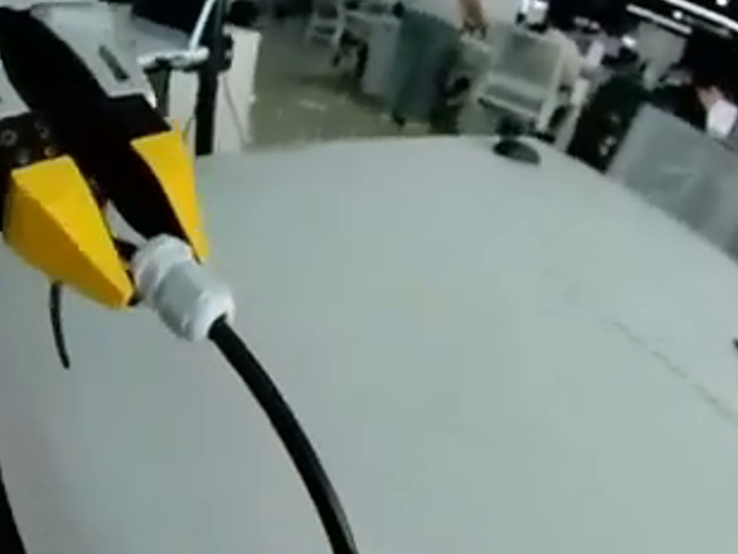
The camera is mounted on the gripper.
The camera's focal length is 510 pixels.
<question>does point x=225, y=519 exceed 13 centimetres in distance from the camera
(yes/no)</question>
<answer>yes</answer>
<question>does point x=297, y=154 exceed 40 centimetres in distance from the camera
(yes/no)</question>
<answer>yes</answer>
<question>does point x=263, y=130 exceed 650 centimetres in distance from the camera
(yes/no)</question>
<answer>no</answer>
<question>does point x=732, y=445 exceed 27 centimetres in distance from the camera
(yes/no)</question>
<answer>yes</answer>
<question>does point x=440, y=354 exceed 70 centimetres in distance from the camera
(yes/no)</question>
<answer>no</answer>
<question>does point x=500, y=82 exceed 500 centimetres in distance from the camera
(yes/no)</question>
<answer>no</answer>
